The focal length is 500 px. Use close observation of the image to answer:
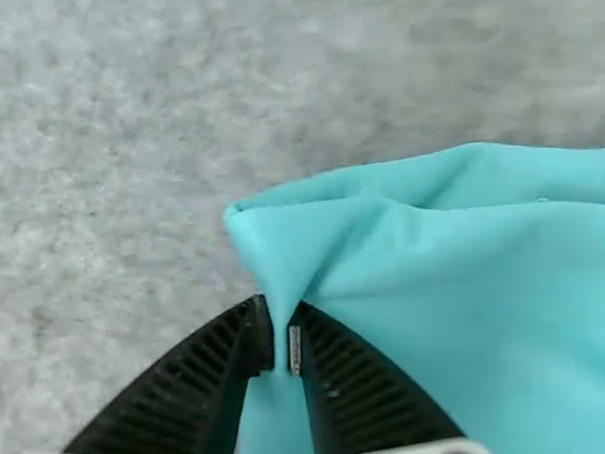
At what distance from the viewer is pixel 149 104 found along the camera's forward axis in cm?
14.7

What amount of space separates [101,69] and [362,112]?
0.078 metres

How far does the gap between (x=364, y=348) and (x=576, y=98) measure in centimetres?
12.0

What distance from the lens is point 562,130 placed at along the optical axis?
16.9 cm

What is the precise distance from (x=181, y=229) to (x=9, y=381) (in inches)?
2.71

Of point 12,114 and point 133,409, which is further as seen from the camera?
point 12,114

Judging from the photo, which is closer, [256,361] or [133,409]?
[133,409]

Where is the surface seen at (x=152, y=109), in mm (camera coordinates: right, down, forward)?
(-44, -34, 147)

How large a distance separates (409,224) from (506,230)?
0.028 m

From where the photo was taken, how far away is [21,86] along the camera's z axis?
142mm

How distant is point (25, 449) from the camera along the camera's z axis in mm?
154

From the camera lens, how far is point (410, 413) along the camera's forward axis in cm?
8.8

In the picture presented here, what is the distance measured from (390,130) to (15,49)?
111 mm

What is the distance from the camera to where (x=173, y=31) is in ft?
0.477

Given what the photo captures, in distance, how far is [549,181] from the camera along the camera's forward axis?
0.154 meters

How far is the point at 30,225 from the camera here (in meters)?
0.146

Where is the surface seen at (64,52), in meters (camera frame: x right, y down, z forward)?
(-0.067, -0.049, 0.142)

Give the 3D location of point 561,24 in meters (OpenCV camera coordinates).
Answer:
(0.084, -0.065, 0.164)

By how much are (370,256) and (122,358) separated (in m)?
0.083

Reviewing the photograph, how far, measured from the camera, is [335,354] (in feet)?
0.353
